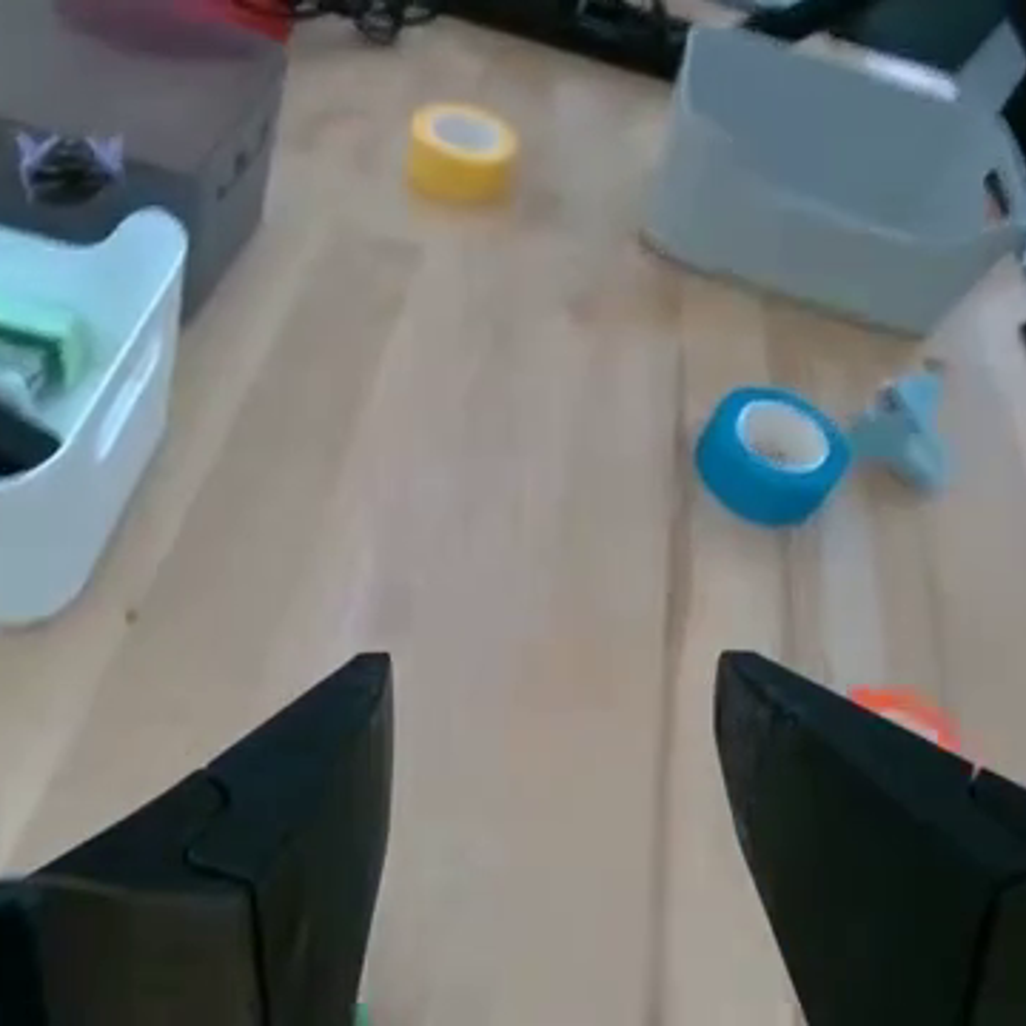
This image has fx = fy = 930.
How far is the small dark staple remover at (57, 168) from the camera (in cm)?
40.7
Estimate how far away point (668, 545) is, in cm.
38.7
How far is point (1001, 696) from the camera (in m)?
0.373
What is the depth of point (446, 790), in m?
0.300
